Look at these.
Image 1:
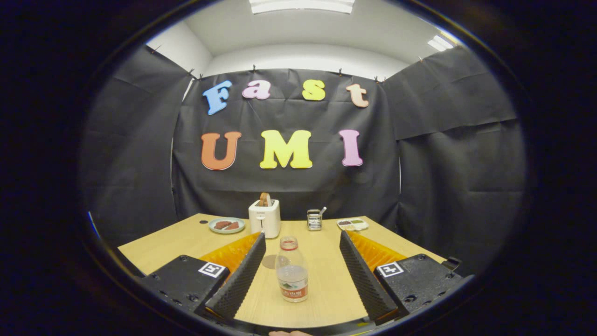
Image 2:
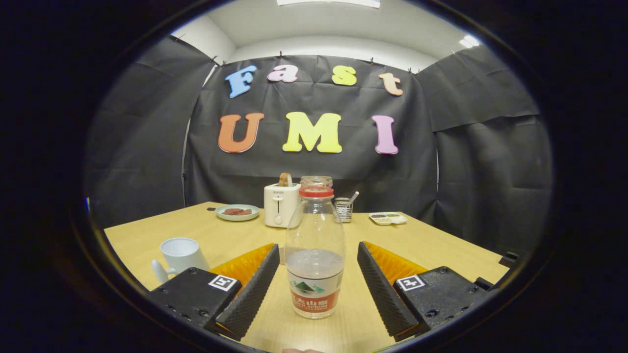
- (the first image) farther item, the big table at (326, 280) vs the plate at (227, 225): The plate
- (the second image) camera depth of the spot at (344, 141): 90 cm
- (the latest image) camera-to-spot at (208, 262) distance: 26 cm
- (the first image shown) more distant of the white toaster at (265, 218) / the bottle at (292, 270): The white toaster
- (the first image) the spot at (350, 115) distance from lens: 106 cm
